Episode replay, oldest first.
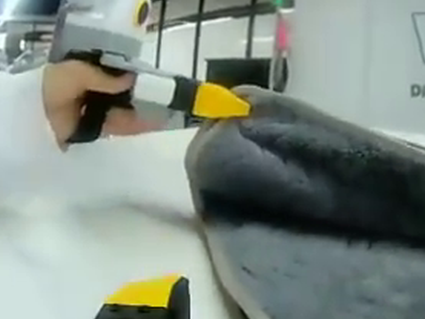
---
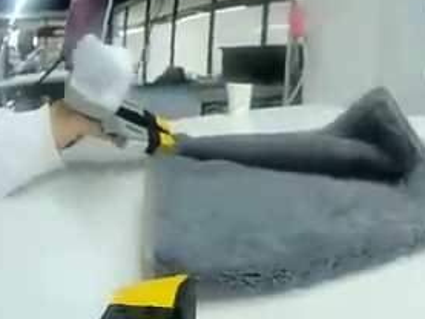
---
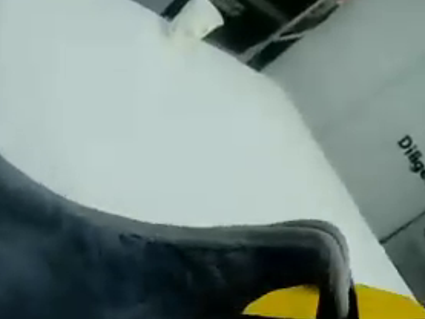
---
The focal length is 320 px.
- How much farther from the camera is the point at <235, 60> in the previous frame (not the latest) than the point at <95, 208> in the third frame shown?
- 150.9 inches
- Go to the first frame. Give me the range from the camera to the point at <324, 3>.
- 102.2 inches
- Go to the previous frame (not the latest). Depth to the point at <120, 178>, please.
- 15.5 inches
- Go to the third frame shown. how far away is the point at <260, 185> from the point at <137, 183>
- 8.6 inches
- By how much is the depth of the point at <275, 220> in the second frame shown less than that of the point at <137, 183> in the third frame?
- 2.8 inches
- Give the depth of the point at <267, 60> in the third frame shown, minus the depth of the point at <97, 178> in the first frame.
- 89.1 inches
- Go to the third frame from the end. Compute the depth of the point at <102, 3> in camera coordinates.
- 9.4 inches
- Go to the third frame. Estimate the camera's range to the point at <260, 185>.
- 18.3 inches
